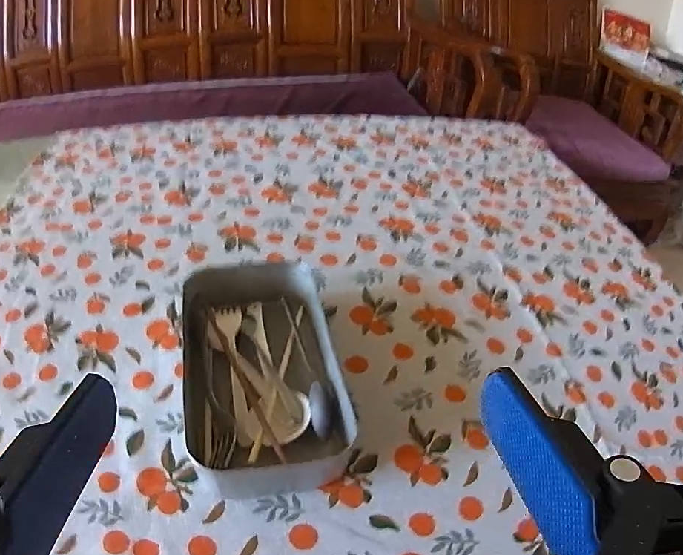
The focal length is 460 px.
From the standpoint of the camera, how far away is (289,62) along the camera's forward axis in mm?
1341

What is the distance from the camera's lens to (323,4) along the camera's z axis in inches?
49.85

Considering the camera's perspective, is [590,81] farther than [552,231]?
Yes

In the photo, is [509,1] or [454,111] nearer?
[454,111]

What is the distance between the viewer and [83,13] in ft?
3.66

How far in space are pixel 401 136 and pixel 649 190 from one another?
0.91 metres

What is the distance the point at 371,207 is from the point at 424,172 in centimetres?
14.8

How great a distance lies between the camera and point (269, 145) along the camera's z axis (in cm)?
74.0

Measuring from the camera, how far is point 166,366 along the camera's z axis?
396mm

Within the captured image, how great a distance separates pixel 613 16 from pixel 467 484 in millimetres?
1922

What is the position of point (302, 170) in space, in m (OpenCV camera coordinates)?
(-0.058, -0.163, 0.681)

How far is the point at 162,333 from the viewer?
42.3cm

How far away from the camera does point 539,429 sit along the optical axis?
0.09 metres

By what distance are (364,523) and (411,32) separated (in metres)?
1.43

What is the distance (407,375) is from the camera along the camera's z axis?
0.42 meters

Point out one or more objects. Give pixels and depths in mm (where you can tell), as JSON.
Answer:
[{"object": "grey metal tray", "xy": [193, 387]}, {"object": "orange-patterned tablecloth", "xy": [449, 262], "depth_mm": 550}]

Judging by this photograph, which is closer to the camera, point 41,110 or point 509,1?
point 41,110

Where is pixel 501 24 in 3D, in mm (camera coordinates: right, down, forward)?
(593, -882, 1377)
